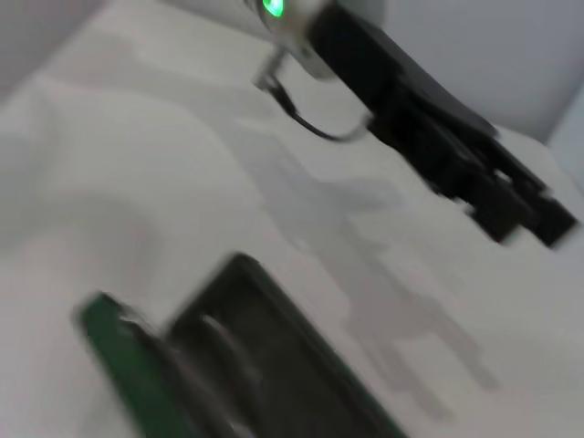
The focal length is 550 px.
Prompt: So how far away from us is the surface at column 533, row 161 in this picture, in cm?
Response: 72.9 centimeters from the camera.

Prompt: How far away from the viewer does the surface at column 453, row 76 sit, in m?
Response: 0.742 meters.

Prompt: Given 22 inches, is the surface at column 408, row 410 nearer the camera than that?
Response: yep

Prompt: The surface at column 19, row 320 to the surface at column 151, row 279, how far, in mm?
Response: About 78 millimeters.

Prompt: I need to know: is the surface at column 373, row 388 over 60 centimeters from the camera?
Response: nope

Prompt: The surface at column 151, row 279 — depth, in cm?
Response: 35.0 centimeters, roughly.

